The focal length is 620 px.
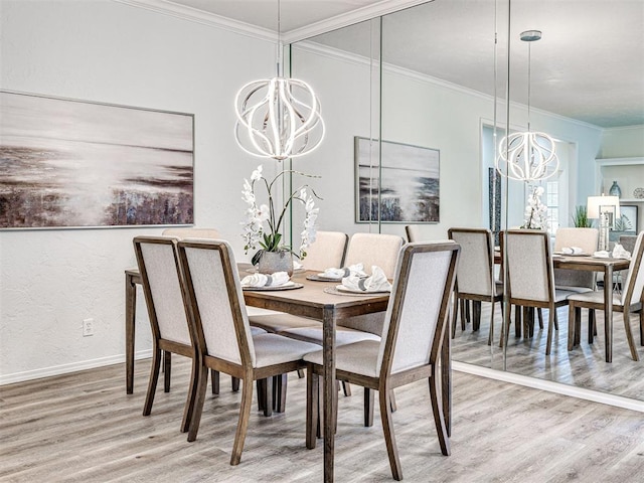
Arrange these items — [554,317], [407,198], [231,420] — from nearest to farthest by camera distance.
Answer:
[231,420] → [554,317] → [407,198]

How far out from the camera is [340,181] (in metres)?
5.03

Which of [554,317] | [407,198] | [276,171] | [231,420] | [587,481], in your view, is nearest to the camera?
[587,481]

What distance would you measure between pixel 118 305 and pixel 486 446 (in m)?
2.70

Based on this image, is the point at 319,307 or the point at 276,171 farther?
the point at 276,171

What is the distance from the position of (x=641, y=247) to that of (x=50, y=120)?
356cm

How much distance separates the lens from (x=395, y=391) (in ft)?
11.9

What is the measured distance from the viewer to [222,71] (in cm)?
490

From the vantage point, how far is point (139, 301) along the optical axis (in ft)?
14.9

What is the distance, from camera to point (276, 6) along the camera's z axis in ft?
15.0

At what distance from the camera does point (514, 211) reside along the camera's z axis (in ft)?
12.6

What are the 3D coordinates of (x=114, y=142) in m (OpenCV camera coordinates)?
(-1.42, -0.68, 4.21)

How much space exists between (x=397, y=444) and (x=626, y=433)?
113 cm

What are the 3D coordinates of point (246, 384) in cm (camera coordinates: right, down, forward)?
(-32, 60, 258)

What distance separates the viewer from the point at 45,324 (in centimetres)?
397

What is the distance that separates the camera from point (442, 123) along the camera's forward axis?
4.32 metres

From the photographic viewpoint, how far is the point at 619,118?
3357 mm

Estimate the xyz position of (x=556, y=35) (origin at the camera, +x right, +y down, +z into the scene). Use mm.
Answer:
(1361, -1192, 3578)

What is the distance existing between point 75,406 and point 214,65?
2.75 m

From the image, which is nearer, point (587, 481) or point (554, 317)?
point (587, 481)

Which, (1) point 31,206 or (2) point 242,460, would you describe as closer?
(2) point 242,460

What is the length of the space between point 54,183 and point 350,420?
2.38 m

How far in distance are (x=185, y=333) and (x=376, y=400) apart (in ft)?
3.79
